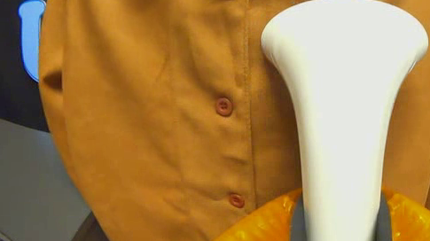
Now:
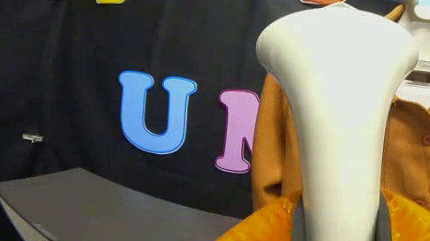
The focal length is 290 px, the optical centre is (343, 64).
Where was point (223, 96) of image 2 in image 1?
hidden
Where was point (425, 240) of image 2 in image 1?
on the gripper
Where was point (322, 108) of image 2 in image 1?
moved
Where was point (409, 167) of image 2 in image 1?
[200, 36]
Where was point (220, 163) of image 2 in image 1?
hidden
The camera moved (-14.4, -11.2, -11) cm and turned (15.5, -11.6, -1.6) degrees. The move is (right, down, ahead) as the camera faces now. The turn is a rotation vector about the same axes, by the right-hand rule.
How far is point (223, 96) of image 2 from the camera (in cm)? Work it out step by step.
Same point in image 1: hidden, so can't triangulate
Estimated depth ≈ 87.5 cm
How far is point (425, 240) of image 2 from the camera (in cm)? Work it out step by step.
Same point in image 1: it moves with the camera, so can't triangulate
Estimated depth ≈ 8.3 cm
